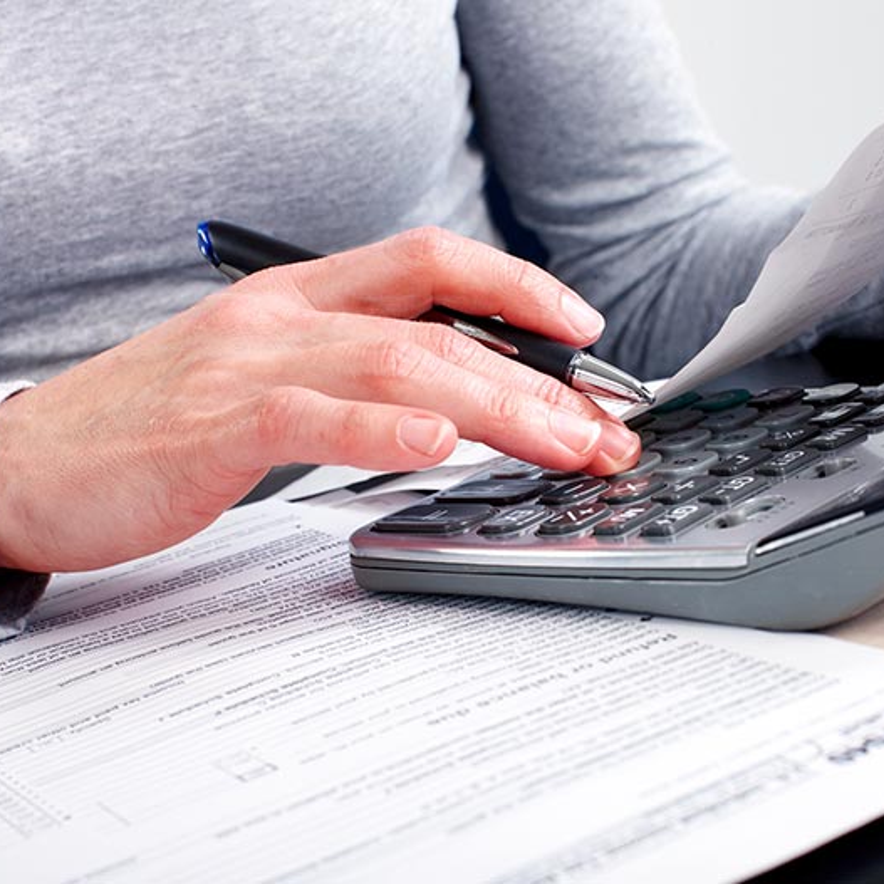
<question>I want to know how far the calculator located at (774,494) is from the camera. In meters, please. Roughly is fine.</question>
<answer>0.45 meters, roughly.</answer>
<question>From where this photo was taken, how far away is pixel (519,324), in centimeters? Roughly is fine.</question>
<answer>It's 53 centimeters away.</answer>
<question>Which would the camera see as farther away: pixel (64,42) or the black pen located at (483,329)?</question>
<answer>Pixel (64,42).</answer>
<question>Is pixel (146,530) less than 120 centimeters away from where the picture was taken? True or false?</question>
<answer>True</answer>
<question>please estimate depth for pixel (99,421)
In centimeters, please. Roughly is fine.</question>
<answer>Pixel (99,421) sits about 53 centimeters away.</answer>
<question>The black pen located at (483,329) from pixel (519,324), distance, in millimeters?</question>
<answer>About 11 millimeters.</answer>
